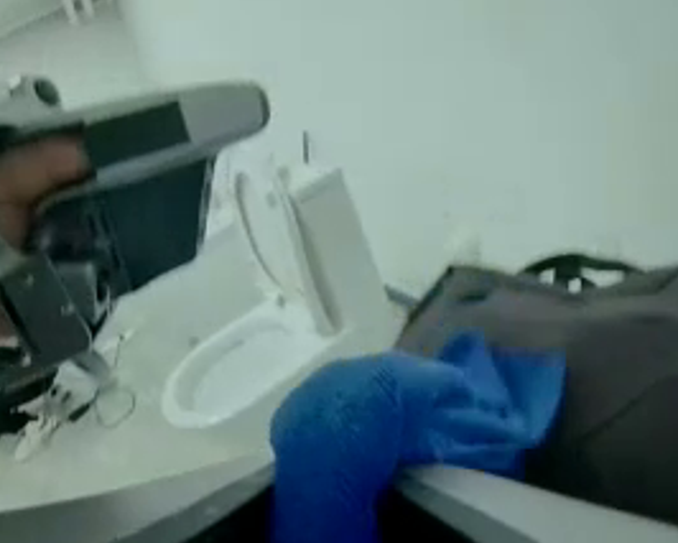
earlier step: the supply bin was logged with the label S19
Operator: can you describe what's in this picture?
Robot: a tilted, blurry view of a white toilet against a pale wall, with a bright blue fabric item and a dark grey item in front and a hand near some grey and black equipment on the left.
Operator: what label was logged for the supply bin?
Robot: S19
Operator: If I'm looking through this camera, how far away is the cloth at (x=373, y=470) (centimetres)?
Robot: 8 centimeters
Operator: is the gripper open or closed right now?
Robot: i can't tell for sure, since the jaws aren't clearly visible.
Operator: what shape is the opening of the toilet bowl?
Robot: oval
